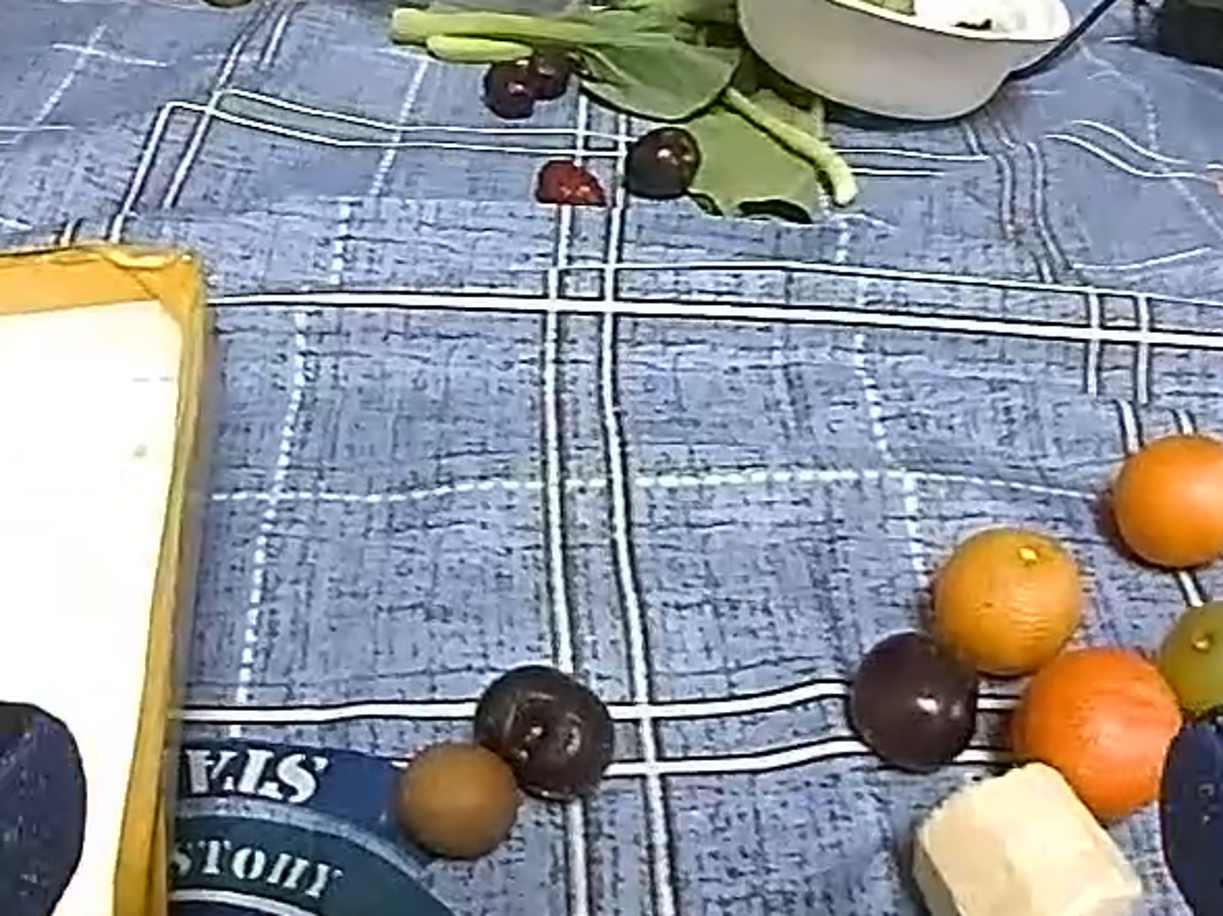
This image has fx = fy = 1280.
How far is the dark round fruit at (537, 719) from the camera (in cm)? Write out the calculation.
Actual size ≈ 2.7 cm
Edges: (496, 678), (598, 780)
Size in pixels = √((598 - 496)² + (780 - 678)²) = 144 px
Distance = focal length × actual size / size in pixels = 1280 × 2.7 / 144 = 24.0 cm
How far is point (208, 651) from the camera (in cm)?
26.1
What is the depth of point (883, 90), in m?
0.475
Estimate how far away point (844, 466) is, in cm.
31.7
